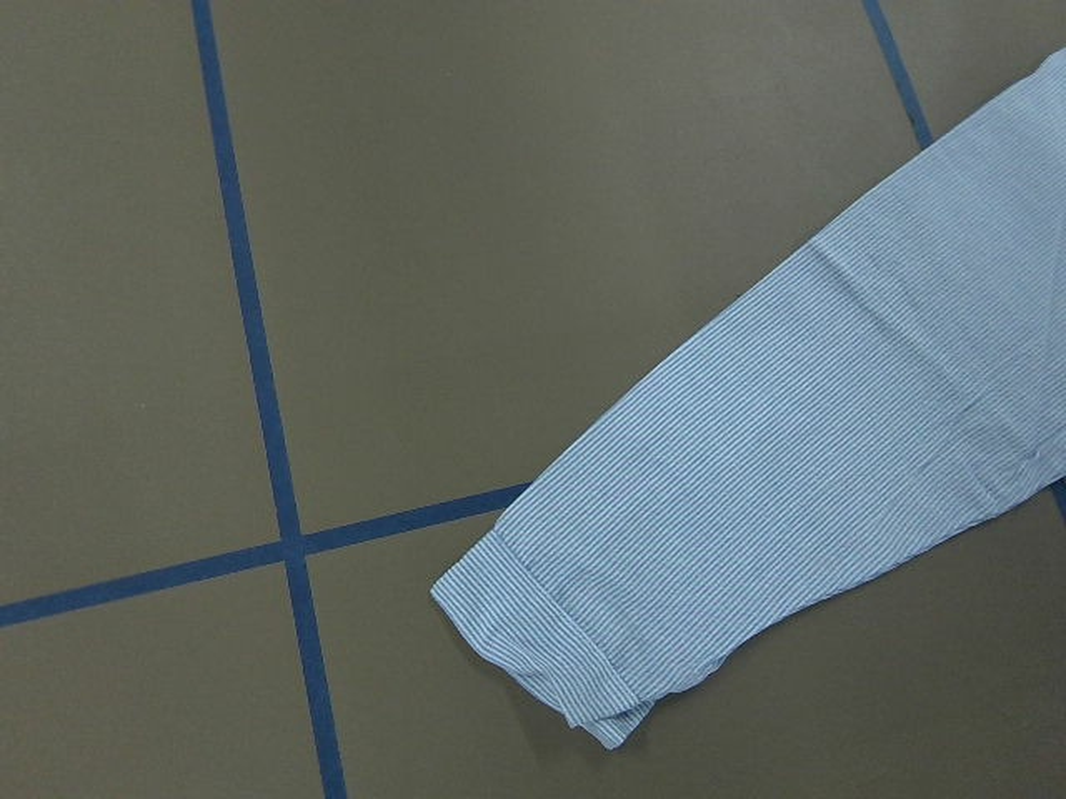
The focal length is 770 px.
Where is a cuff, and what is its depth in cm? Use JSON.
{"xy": [497, 606], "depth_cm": 37.2}
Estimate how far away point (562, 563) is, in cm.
37.8
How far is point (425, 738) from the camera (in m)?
0.361
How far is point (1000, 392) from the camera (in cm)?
42.2
